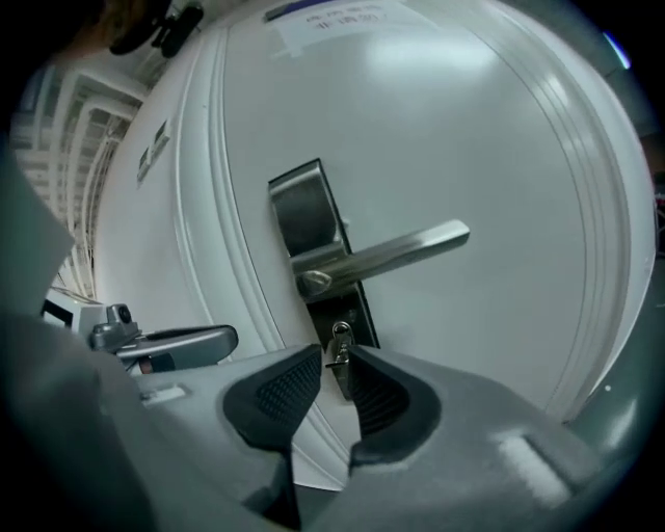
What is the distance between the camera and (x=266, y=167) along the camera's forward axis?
0.571 ft

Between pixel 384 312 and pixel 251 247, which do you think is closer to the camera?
pixel 384 312

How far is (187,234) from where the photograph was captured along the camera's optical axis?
0.192 m

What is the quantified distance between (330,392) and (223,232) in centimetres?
28.3

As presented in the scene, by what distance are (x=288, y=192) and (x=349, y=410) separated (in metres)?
0.335

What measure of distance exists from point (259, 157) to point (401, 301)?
0.832 feet

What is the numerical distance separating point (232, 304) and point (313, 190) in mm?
188

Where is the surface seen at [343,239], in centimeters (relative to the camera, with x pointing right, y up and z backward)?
(1.1, 2.6, -15.9)

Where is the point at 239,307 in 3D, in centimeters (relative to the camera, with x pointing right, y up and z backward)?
(-13.1, -6.0, -19.8)

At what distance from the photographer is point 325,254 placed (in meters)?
0.163

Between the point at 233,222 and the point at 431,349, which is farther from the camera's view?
the point at 233,222

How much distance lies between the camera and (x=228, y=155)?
7.16 inches

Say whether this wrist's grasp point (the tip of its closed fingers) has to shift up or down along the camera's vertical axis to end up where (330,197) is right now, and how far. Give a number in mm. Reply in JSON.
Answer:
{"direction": "up", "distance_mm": 123}

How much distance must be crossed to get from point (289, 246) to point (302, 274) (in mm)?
35

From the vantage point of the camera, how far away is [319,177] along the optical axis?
0.156 meters

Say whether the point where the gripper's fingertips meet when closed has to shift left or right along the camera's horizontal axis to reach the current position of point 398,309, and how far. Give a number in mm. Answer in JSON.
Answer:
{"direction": "right", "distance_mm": 81}

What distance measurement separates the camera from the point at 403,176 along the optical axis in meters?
0.148

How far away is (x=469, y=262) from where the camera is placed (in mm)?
145

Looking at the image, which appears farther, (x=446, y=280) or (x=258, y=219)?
(x=258, y=219)

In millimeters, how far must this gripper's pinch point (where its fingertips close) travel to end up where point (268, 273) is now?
121

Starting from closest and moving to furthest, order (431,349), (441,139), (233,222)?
(441,139) → (431,349) → (233,222)

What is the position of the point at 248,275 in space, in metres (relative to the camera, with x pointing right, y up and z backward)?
(-0.112, -0.015, -0.196)

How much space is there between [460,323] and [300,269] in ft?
0.667

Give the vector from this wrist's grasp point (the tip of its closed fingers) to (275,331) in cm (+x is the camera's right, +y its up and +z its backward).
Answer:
(-7.2, -4.1, -9.6)

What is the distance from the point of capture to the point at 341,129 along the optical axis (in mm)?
152

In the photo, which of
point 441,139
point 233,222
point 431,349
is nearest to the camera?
point 441,139

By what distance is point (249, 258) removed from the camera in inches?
7.65
